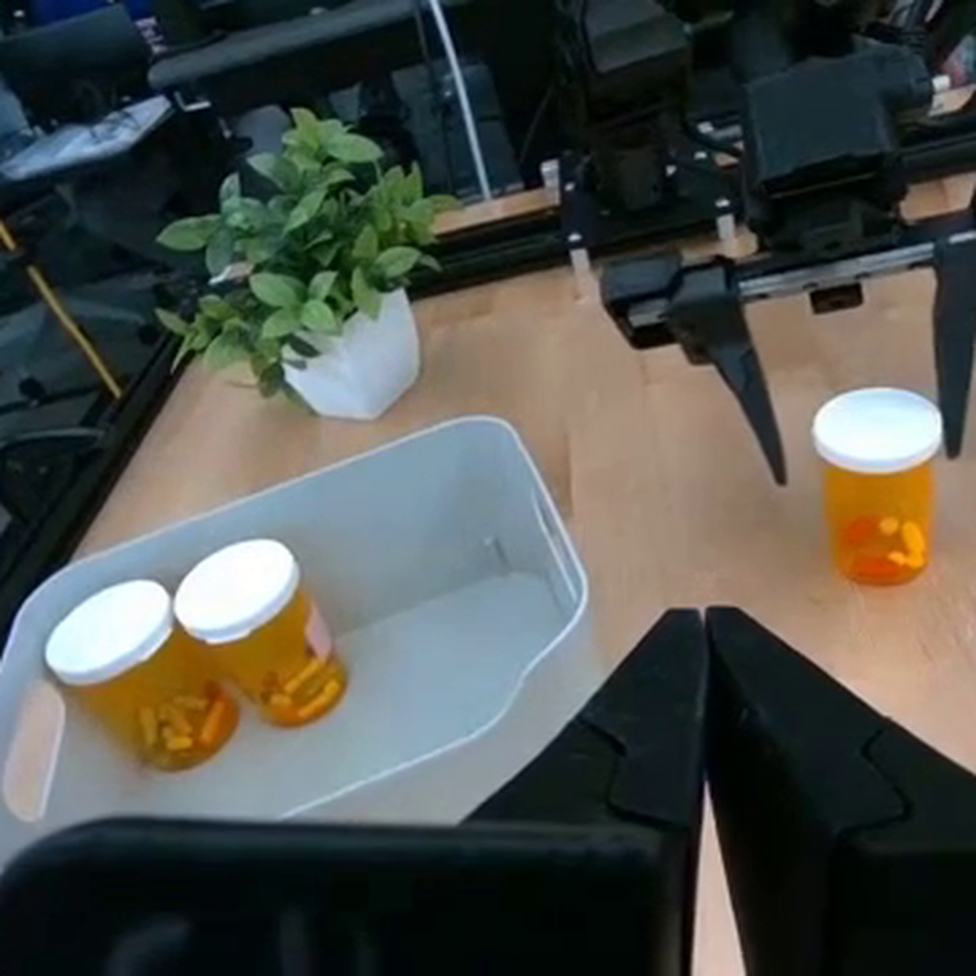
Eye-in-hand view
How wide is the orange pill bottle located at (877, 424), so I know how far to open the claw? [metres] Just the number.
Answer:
0.037
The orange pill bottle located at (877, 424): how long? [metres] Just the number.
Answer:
0.075
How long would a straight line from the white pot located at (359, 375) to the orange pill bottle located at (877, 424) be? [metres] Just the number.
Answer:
0.296
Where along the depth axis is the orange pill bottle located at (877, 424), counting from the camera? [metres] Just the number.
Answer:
0.322
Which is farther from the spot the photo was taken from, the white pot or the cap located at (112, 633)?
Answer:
white pot
